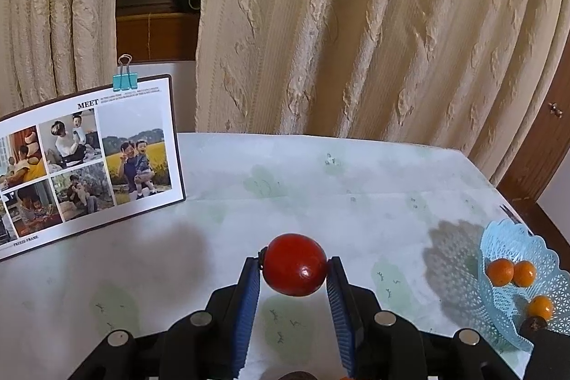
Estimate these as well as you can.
Viewed in portrait after an anticlockwise quarter-turn, does the photo board at (62, 170) lie toward the bottom or top?
[1] top
[2] bottom
Answer: 2
Panning which way, left or right, would carry the photo board at (62, 170) out of view before it ever reaches the centre?
[1] right
[2] left
Answer: 1
